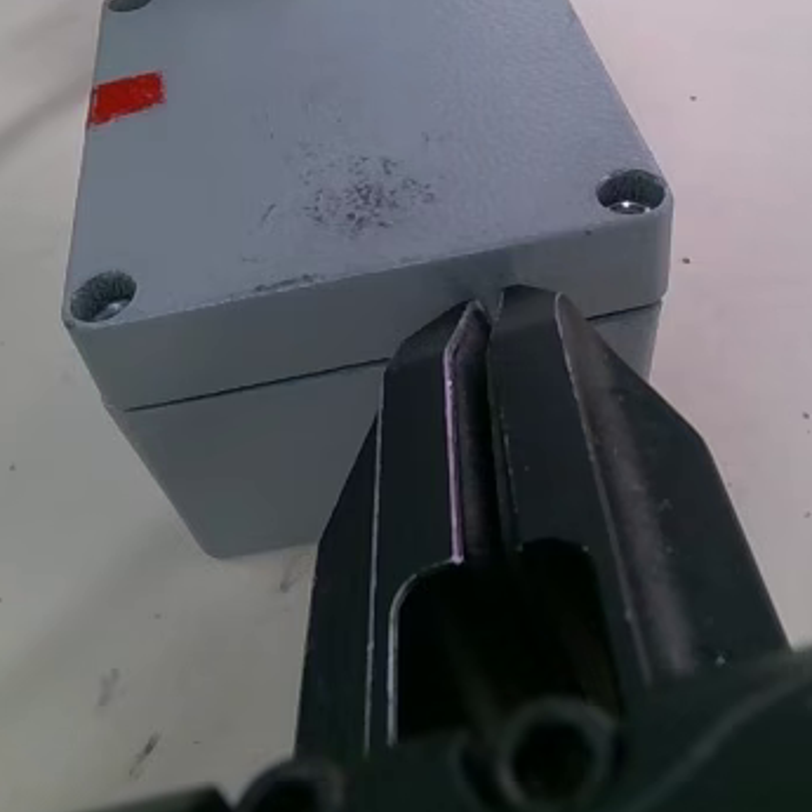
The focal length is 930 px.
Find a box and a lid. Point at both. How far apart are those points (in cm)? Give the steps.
Box: at (243, 455), depth ≈ 11.9 cm
Lid: at (361, 102), depth ≈ 11.7 cm
Gap across the image ≈ 4.8 cm
Depth gap = 11.9 - 11.7 = 0.2 cm
Straight-line distance = sqrt(gap across the image^2 + depth gap^2) = sqrt(4.8^2 + 0.2^2) = 4.8 cm
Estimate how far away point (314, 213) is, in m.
0.10
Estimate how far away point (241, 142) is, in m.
0.11
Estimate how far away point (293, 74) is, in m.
0.12
